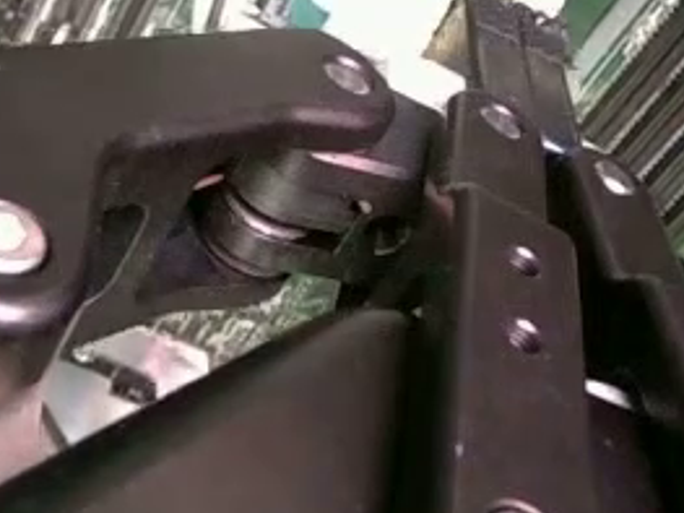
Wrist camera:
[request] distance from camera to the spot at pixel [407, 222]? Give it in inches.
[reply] 4.5 in
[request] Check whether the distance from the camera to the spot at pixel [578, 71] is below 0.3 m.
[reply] Yes
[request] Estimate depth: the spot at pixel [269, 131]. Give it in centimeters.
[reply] 10.1 cm
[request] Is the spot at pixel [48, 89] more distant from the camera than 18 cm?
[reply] No
